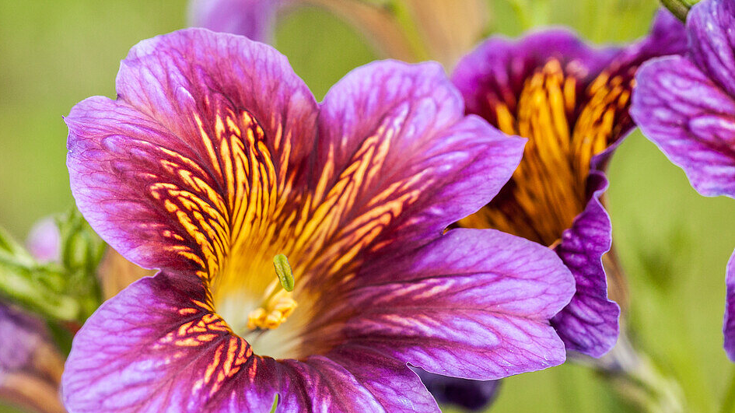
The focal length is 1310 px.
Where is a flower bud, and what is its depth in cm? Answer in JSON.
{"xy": [36, 275], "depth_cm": 14.9}
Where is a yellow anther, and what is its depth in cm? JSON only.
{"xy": [272, 312], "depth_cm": 15.3}
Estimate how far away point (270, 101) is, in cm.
14.1
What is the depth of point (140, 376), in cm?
12.6
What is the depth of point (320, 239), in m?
0.151
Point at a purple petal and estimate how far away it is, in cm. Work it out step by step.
Pixel: (187, 145)
Endpoints: (93, 228), (285, 60)
Span in pixels = sqrt((285 - 93)**2 + (228 - 60)**2) = 255 px
Real span ~ 2.7 cm
Depth = focal length * real span / span in pixels = 1310 * 2.7 / 255 = 13.9 cm
